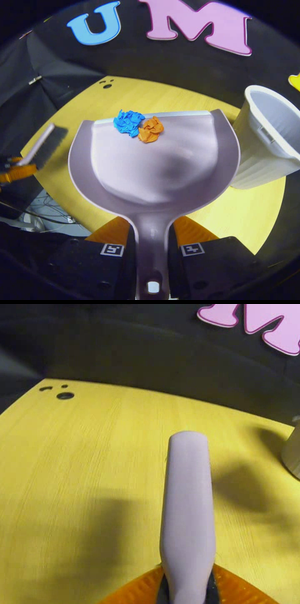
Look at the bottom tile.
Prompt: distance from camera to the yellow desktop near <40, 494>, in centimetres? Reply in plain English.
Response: Along the camera's viewing axis, the yellow desktop near <40, 494> is 29.9 cm out.

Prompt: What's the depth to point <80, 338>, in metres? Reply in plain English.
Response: Along the camera's viewing axis, point <80, 338> is 0.511 m out.

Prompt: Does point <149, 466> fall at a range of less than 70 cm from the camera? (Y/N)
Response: Y

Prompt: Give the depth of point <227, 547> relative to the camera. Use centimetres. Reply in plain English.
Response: Seen from the camera, point <227, 547> lies at a depth of 27.5 cm.

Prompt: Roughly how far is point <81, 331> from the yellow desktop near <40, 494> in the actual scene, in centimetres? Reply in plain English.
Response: The distance of point <81, 331> from the yellow desktop near <40, 494> is about 50.0 cm.

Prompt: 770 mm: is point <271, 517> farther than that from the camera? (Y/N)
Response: N

